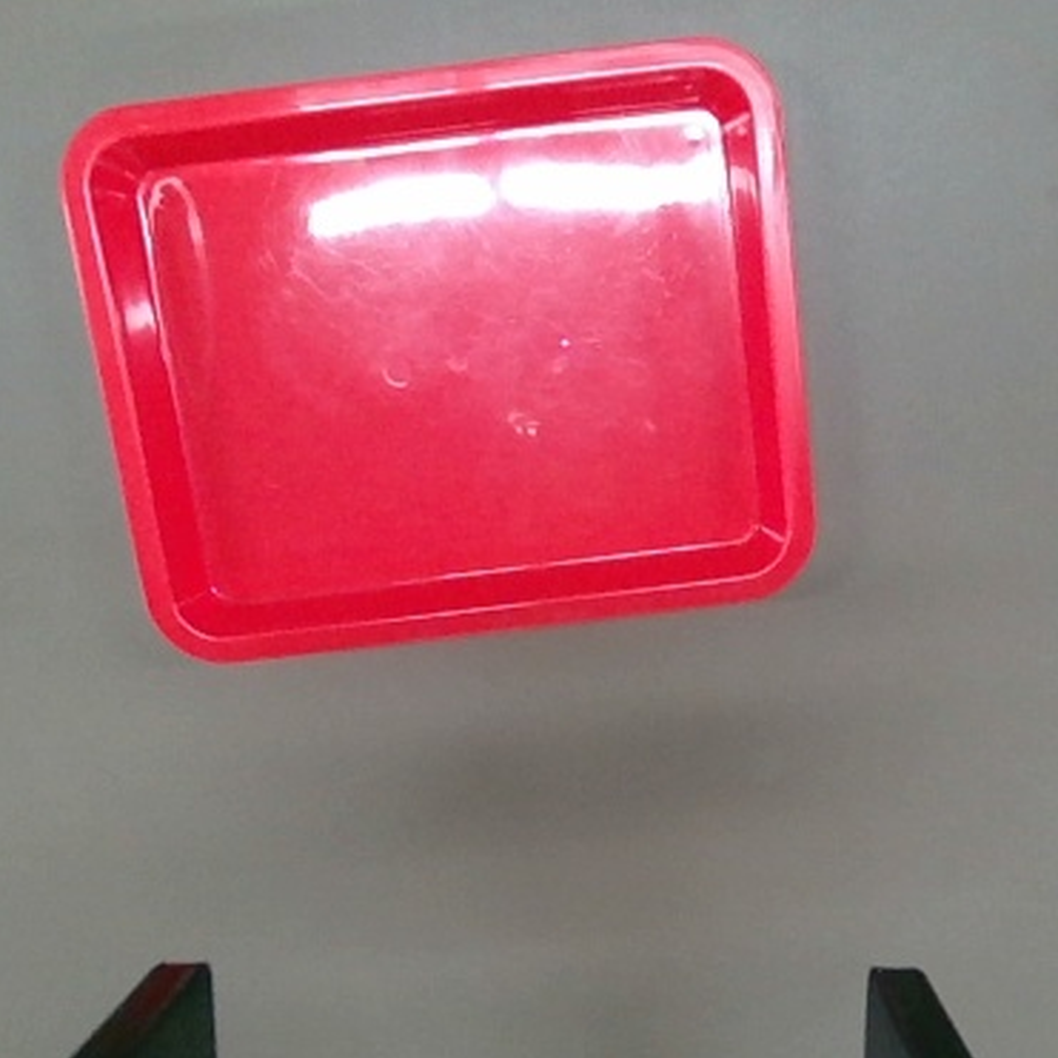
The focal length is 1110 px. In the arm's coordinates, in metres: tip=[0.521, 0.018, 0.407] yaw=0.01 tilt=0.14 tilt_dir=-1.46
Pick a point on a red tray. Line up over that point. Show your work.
Red tray: pixel (449, 349)
Spot straight below the gripper: (581, 513)
Error right in the image ≈ -0.064 m
Error up in the image ≈ 0.084 m
Image right, in the arm's axes = (cos(yaw), sin(yaw)) = (cos(0.01), sin(0.01)) = (1.000, 0.010)
Image up, in the arm's axes = (-sin(yaw), cos(yaw)) = (-0.010, 1.000)
Move = error right × image right + error up × image up = -0.064 × (1.000, 0.010) + 0.084 × (-0.010, 1.000) = (-0.065, 0.083) m
Goal = tip + move = (0.521, 0.018) + (-0.065, 0.083) = (0.456, 0.101) m
Length of the move = √((-0.065)² + 0.083²) = 0.105 m
Lined up to begin with (within 0.02 m)? 0.105 ≥ 0.02, so no
